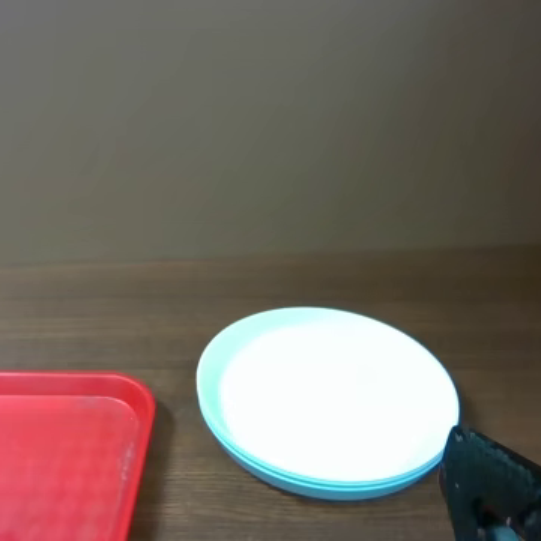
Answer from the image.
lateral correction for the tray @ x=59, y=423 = left
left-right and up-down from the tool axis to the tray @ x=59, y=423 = left by 4.4 in, down by 7.3 in
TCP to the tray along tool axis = 8.3 in
